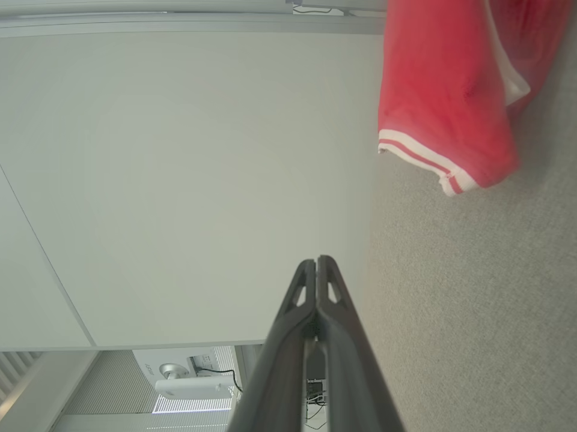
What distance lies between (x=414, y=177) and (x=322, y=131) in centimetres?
49.7

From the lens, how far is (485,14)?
0.413ft

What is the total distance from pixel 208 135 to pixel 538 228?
734 millimetres

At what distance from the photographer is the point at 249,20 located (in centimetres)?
67.1

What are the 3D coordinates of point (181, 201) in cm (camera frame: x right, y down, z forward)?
(-29.0, -3.7, 83.7)

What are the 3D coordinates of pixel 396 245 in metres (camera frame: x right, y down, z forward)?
(0.125, 0.034, 0.330)

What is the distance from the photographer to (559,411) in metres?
0.13

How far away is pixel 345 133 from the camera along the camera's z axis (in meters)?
0.75

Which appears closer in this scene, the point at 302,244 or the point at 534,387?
the point at 534,387

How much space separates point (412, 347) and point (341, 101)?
59.9 cm

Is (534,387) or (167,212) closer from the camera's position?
(534,387)

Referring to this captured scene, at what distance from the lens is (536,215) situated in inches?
5.78

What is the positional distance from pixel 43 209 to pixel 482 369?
101.1 centimetres

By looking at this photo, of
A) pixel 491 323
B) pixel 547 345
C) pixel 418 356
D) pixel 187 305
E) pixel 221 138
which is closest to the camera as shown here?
pixel 547 345

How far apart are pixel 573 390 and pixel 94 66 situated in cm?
91.7

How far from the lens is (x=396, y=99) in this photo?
207 mm

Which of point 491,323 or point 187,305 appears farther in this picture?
point 187,305

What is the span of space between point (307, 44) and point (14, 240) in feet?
3.02

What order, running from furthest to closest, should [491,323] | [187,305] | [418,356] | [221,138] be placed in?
[187,305]
[221,138]
[418,356]
[491,323]

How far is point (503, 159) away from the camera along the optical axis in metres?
0.14

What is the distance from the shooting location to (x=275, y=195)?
2.713ft

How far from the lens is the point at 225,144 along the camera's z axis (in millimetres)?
776

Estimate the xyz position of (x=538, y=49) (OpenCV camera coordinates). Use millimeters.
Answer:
(120, -81, 135)
